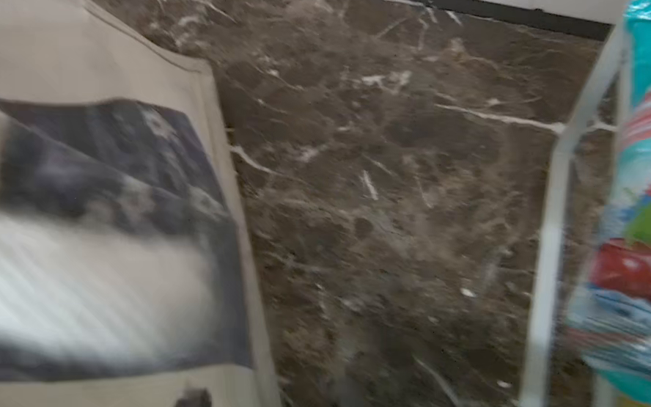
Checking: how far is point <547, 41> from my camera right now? 45 cm
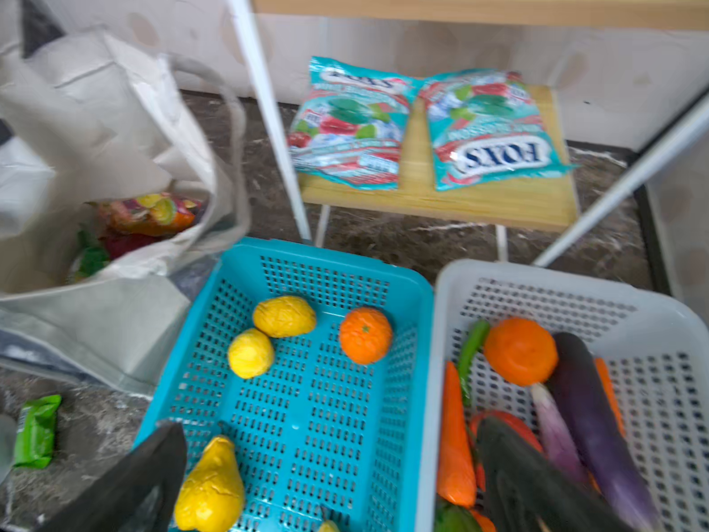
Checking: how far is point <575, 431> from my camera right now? 34 cm
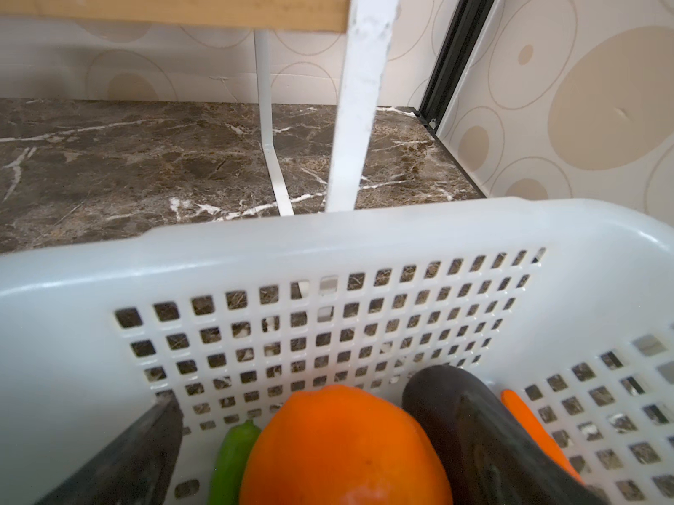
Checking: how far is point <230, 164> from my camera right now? 27 cm
